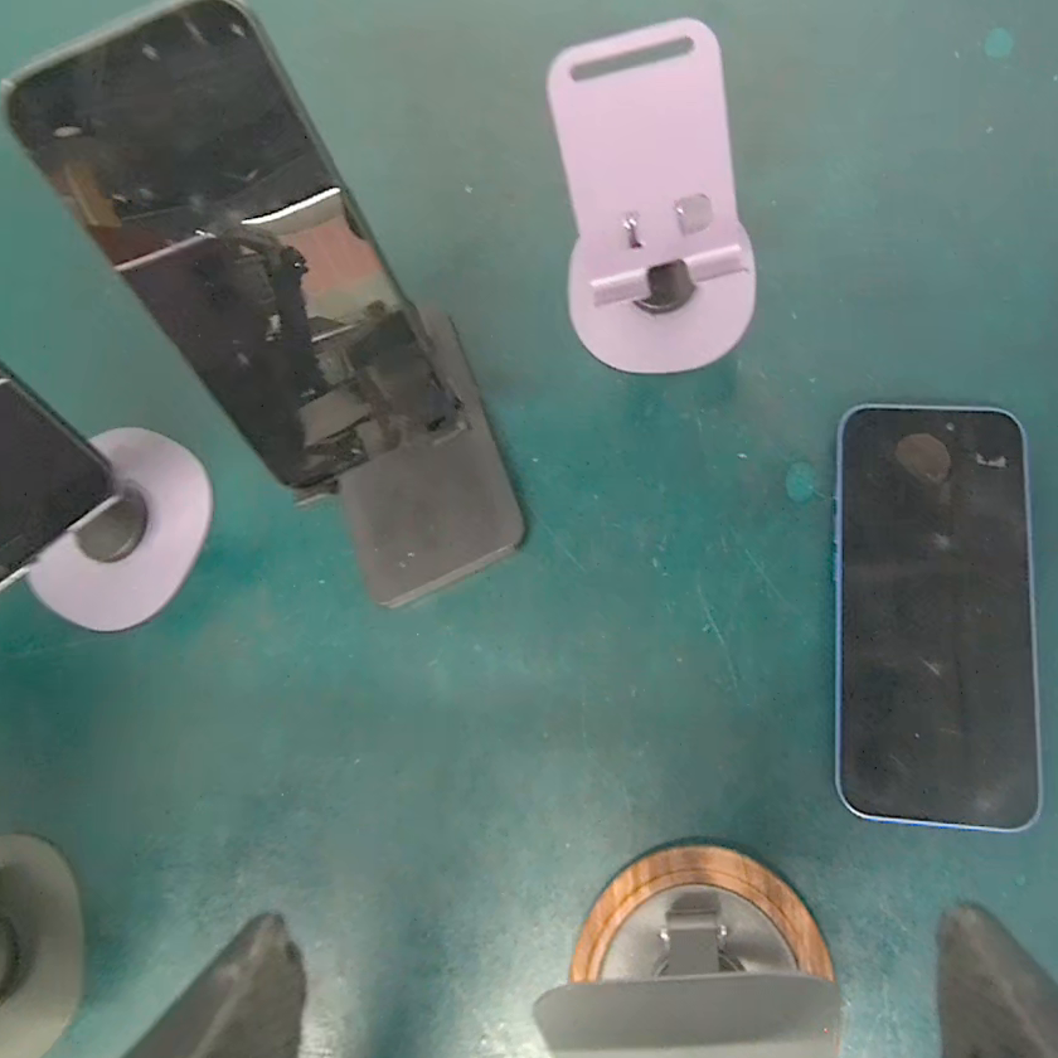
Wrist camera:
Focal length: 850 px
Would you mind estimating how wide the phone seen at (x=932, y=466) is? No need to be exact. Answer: 7 cm
